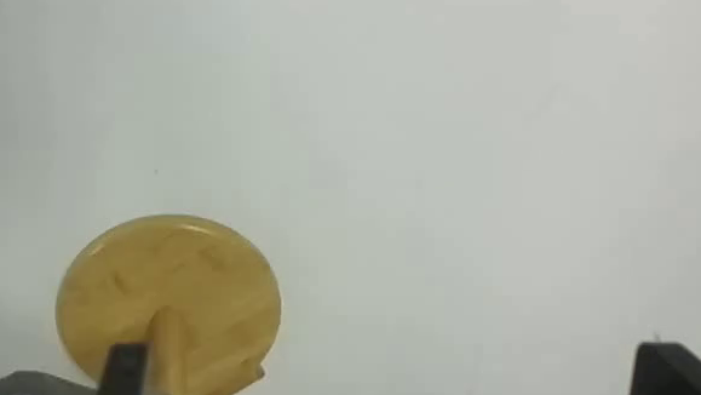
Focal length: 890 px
Tell me the distance from the camera to pixel x=65, y=388. Use centimeters. Roughly is fine. -> 43 cm
Compute the depth of pixel x=145, y=387 in camera coordinates. Use centimeters. Roughly is fine. -> 14 cm
Report the depth value at pixel x=557, y=132. Use centimeters. Roughly is fine. -> 64 cm
What depth does the camera see pixel x=300, y=114 at? Use centimeters. Roughly is fine. -> 60 cm
Depth of pixel x=153, y=183 from the viewer? Use centimeters. Roughly is fine. -> 60 cm
Tell me the distance from the camera to pixel x=651, y=228. Use centimeters. Roughly is fine. -> 69 cm
Compute the norm of the vector from pixel x=300, y=114 to pixel x=145, y=387. Use centimeters. Roughly is fine. -> 46 cm
